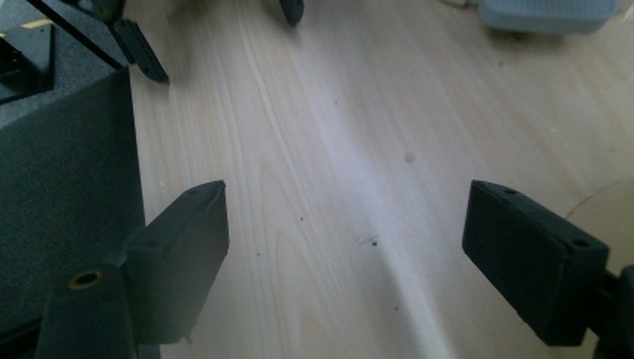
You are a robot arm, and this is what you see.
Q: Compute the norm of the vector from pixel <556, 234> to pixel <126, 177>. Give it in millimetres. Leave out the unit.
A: 305
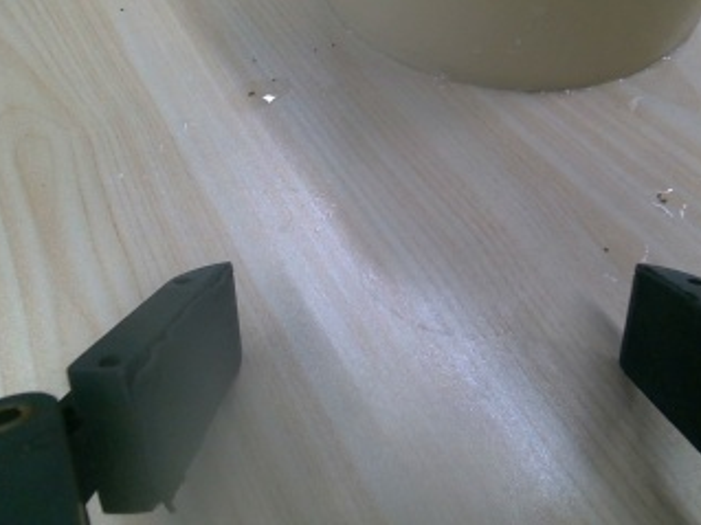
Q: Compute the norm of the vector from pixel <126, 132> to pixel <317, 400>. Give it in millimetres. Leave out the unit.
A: 95
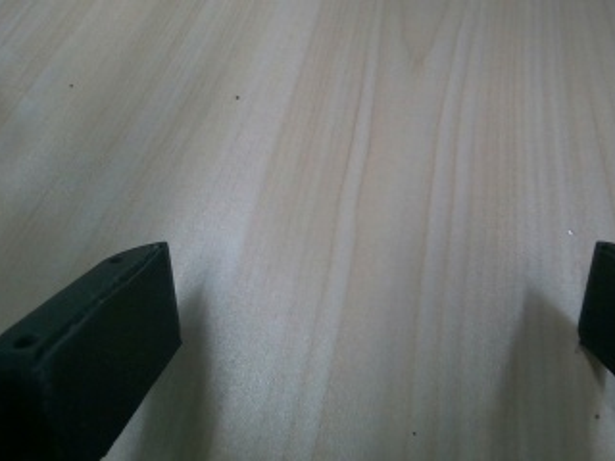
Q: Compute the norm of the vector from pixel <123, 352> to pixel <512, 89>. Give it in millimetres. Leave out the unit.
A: 129
